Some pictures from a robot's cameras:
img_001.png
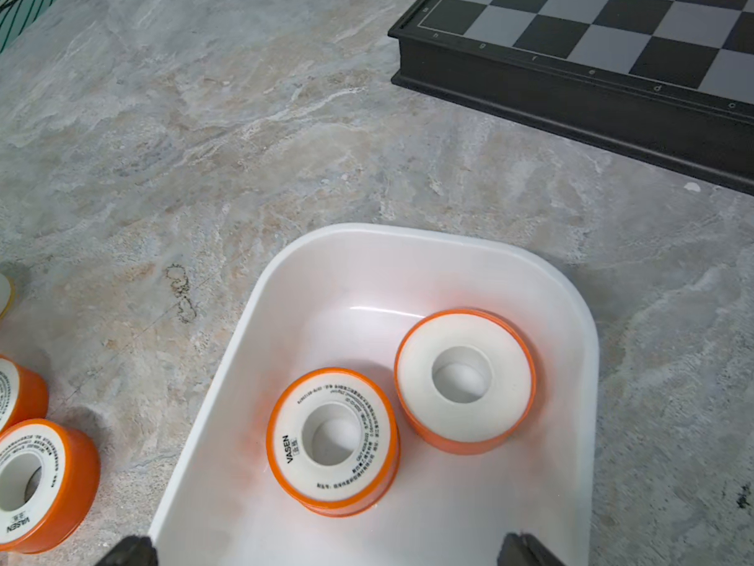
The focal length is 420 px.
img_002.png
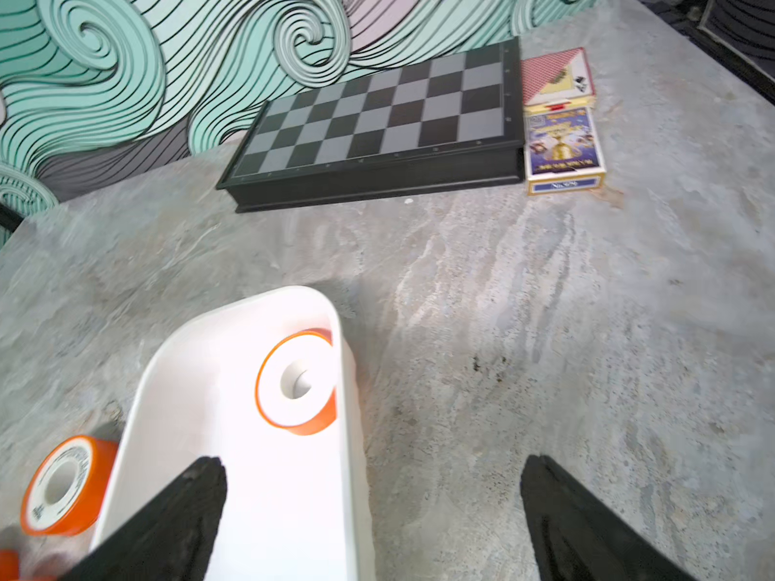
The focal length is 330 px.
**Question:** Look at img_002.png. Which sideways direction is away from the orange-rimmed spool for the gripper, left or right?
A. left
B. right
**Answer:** B. right

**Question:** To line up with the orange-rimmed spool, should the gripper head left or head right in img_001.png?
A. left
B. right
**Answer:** A. left

